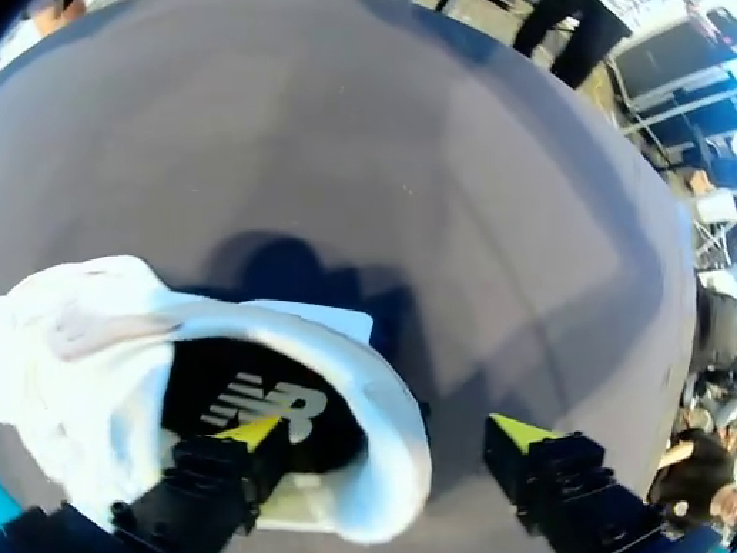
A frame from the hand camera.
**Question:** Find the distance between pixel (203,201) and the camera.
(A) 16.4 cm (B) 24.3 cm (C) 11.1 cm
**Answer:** (A)

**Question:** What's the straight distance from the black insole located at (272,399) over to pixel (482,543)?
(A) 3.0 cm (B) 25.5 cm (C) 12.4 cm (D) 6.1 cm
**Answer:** (B)

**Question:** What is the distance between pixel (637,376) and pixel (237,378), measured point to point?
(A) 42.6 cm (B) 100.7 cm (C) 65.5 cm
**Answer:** (A)

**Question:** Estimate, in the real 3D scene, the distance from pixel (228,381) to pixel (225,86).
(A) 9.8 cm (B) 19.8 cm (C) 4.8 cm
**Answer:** (B)

